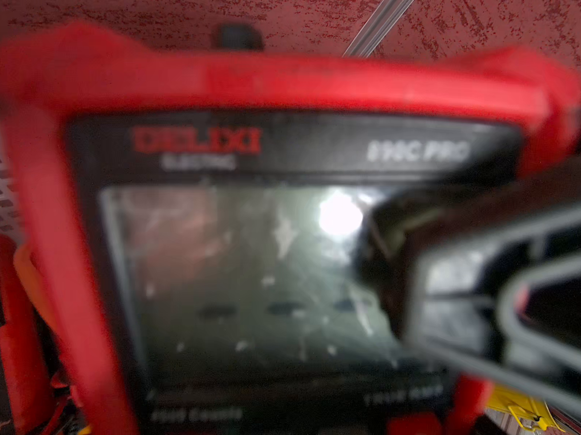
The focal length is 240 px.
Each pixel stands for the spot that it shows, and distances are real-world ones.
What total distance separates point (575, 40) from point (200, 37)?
505 millimetres

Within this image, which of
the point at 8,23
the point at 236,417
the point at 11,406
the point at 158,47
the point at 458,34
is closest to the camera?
the point at 236,417

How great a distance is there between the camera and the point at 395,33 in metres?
0.472

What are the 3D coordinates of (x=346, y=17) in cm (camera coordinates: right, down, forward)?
(10.3, -34.1, 44.0)

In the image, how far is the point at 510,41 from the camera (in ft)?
1.182

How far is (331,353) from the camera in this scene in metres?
0.057

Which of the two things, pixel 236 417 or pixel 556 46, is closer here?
pixel 236 417

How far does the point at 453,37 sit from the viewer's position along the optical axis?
0.408 meters

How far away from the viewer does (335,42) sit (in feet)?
1.602

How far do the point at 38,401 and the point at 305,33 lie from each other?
0.520 meters

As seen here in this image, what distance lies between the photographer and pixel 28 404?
0.462ft

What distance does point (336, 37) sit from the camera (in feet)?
1.558

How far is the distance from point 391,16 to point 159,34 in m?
0.409

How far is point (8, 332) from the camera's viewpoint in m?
0.150

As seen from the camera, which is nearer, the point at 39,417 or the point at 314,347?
the point at 314,347

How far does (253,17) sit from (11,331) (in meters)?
0.404

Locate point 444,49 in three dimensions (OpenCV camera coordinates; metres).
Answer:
(0.271, -0.278, 0.422)
